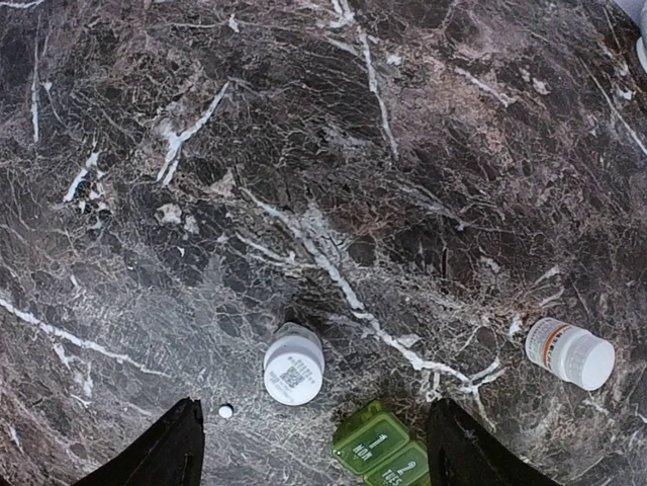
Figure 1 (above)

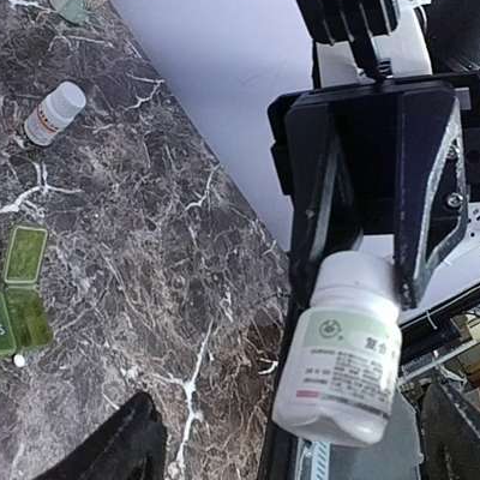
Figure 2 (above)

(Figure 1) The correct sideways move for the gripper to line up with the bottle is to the right.
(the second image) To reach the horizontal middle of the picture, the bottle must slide left.
